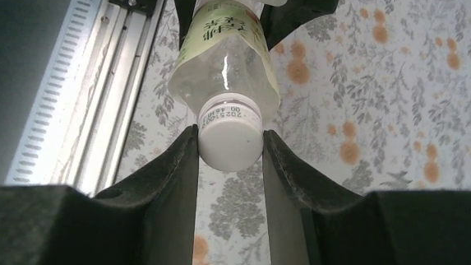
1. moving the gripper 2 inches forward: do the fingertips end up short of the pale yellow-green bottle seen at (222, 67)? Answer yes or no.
No
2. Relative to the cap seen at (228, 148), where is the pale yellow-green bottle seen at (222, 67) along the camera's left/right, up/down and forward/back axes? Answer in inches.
left by 0.1, up by 1.5, forward by 0.9
